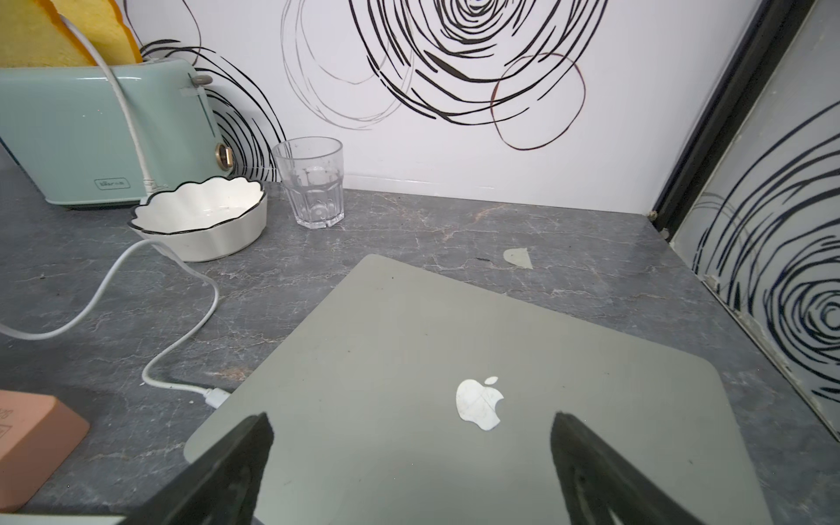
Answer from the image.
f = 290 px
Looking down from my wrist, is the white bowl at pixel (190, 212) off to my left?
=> yes
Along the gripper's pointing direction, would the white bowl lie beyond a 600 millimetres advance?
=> no
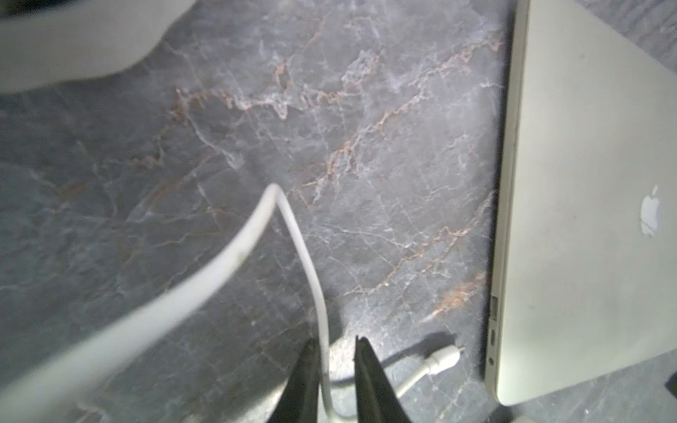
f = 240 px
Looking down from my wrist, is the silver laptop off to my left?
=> no
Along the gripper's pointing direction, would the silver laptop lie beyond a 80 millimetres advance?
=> no
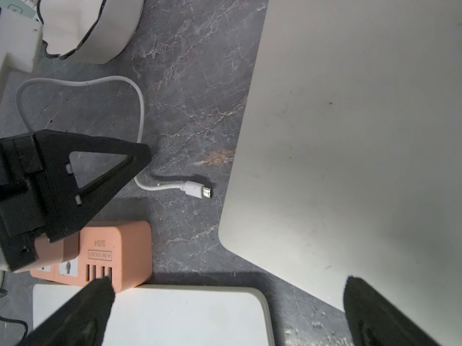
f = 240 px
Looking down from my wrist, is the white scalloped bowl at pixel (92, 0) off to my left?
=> yes
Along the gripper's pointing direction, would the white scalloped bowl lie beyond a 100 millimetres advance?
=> yes
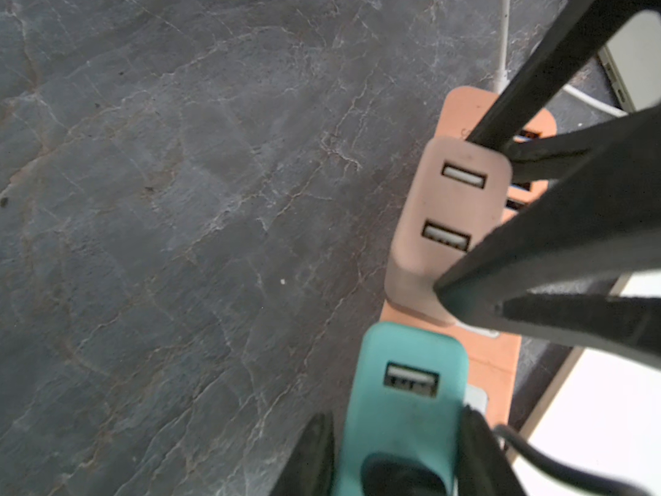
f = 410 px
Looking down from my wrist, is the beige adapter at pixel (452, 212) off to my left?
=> no
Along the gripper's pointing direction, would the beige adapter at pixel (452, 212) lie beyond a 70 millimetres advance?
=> no
